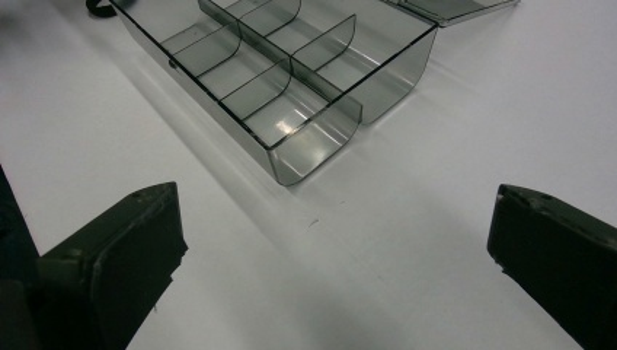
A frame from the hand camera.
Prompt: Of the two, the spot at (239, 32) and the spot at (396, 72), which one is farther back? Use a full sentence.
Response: Between the spot at (239, 32) and the spot at (396, 72), the object deeper in the scene is the spot at (239, 32).

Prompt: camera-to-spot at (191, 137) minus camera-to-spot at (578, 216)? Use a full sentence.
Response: The extra depth of the spot at (191, 137) over the spot at (578, 216) is 13.5 cm.

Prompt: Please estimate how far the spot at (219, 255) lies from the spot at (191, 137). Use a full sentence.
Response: The distance of the spot at (219, 255) from the spot at (191, 137) is about 8.3 cm.

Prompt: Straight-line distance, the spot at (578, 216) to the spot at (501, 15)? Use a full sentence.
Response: A string stretched from the spot at (578, 216) to the spot at (501, 15) would measure 23.5 cm.

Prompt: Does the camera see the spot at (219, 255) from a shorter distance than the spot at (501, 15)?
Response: yep

